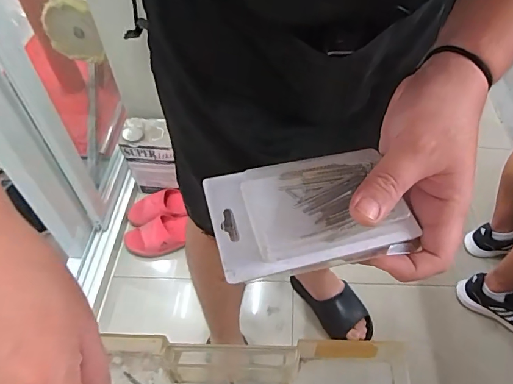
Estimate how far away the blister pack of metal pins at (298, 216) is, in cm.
28.0
